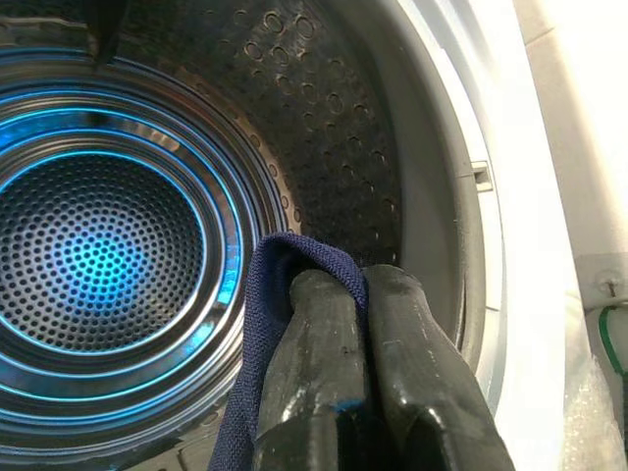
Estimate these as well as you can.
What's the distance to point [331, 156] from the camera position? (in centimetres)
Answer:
50.4
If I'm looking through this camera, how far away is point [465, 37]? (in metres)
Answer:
0.241
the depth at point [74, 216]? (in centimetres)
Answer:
59.6
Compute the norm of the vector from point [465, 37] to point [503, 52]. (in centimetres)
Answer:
2.5
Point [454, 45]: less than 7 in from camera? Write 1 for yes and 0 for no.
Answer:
0
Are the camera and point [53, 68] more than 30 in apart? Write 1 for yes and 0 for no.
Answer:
0
